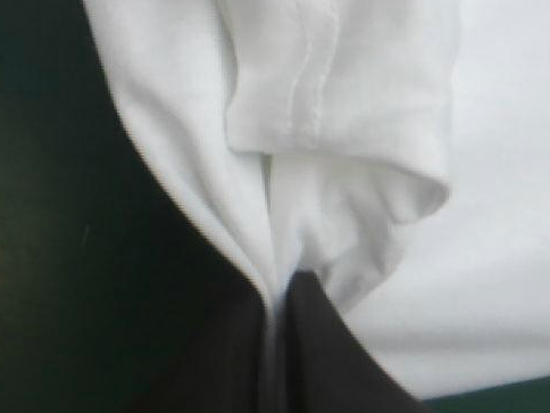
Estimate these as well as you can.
### Guess how far the cloth at 323,122 is from the lens. Answer in inches. Tell me briefly.
4.8 in or so.

### Is the spot at 119,358 set back farther from the camera than the spot at 134,130?
yes

### What's the camera depth reading for the spot at 340,353, in inches? Tell me briefly.
Looks like 3.4 in.

### For my depth test, please say which of the spot at 183,140 and the spot at 474,102 is the farther object. Tell me briefly.
The spot at 474,102 is deeper.

